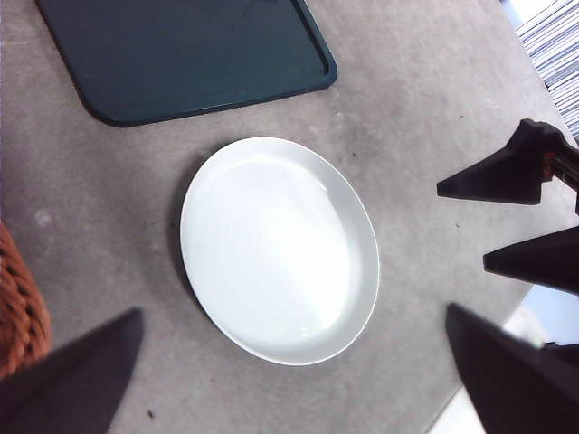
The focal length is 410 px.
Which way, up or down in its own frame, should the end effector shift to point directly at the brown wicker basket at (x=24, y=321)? down
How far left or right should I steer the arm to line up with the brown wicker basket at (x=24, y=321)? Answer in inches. left 4.6 in
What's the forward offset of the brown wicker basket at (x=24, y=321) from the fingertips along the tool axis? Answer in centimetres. approximately 4.4 cm
